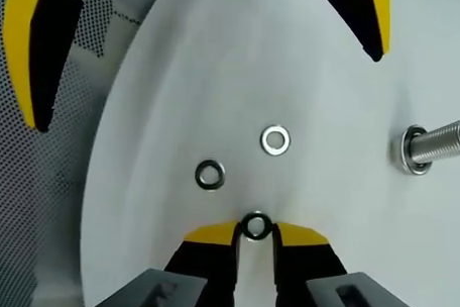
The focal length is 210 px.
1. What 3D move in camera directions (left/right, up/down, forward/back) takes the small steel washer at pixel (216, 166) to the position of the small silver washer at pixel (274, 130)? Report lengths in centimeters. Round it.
Right: 4 centimeters; up: 2 centimeters; forward: 1 centimeter
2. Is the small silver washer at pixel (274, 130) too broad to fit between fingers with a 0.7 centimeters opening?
Yes
